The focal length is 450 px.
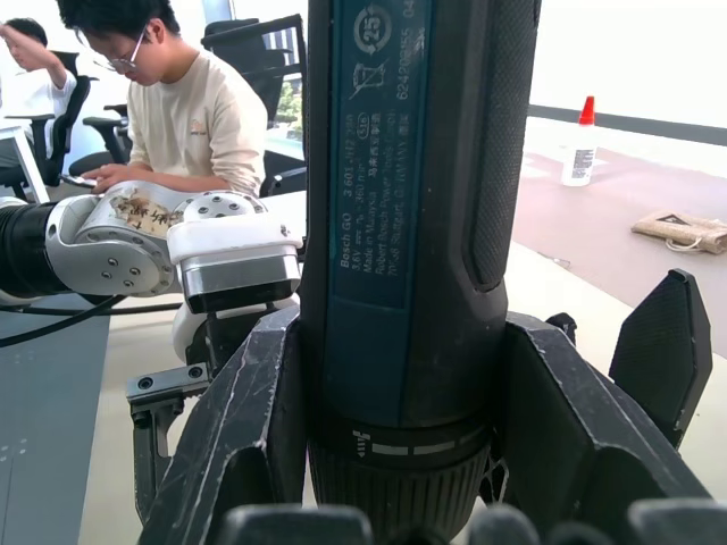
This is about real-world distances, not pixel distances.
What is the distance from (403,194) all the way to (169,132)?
1255 mm

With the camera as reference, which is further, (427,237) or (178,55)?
(178,55)

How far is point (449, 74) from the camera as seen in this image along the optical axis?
59 millimetres

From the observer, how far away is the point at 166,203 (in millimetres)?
260

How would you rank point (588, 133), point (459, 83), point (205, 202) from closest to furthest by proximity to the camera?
point (459, 83) < point (205, 202) < point (588, 133)

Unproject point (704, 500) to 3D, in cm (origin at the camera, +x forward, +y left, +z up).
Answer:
(5.1, -3.9, -2.7)

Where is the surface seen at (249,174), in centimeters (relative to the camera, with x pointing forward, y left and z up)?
(112.3, 29.5, 22.4)

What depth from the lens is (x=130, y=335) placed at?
347 mm

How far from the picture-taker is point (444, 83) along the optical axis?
6.0cm

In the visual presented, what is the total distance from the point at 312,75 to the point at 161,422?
15.0 cm

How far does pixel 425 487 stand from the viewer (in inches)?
3.14

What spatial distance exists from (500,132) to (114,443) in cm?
27.6

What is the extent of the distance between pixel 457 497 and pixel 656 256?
1.484 feet

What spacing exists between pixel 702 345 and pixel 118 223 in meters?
0.262

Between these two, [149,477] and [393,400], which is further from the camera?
[149,477]

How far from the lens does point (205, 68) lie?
108.3 centimetres

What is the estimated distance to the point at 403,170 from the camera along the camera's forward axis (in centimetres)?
6.2

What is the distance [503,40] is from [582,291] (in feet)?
1.226

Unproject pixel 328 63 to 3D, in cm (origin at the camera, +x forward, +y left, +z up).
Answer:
(6.3, 0.5, 2.8)

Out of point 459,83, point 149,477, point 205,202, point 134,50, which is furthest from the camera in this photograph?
point 134,50

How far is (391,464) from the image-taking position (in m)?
0.078

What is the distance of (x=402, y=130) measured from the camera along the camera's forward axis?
0.202 ft

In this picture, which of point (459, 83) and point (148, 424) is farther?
point (148, 424)
